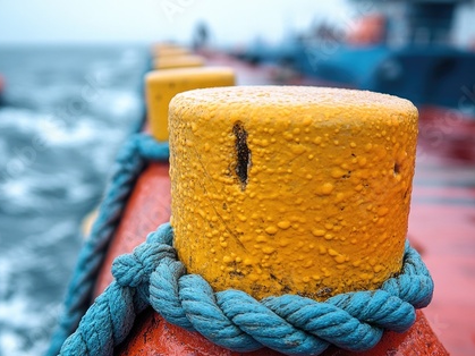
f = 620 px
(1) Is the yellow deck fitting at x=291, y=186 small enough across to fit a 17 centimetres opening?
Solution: No
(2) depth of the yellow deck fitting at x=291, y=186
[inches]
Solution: ~23.7 inches
